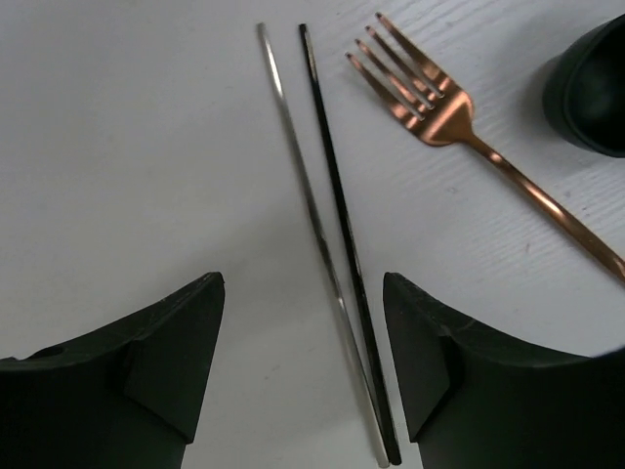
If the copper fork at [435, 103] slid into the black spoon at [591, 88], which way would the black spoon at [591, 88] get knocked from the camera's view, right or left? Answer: Right.
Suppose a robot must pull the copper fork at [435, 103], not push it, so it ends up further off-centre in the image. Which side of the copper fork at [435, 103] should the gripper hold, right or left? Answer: Right.
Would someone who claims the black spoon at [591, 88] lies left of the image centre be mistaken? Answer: Yes.
